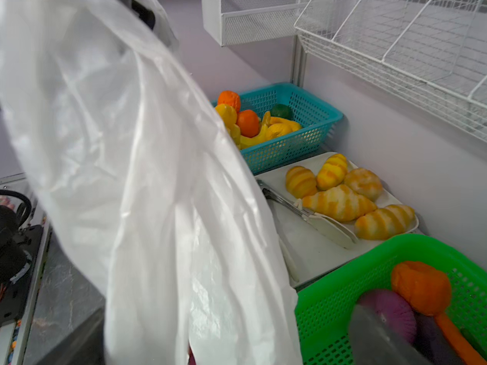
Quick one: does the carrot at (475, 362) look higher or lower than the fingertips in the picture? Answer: lower
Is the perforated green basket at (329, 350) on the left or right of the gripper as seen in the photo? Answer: right
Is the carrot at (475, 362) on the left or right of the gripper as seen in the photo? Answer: right
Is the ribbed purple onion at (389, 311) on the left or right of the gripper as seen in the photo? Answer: right
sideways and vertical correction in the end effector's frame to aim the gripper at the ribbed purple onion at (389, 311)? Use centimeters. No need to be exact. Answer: 21 to the right / 22 down
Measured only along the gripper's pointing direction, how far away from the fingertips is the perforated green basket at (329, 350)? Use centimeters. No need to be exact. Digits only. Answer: 16
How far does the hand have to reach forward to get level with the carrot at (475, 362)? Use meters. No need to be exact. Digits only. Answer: 0.12
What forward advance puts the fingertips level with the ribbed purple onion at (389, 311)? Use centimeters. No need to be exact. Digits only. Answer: 17
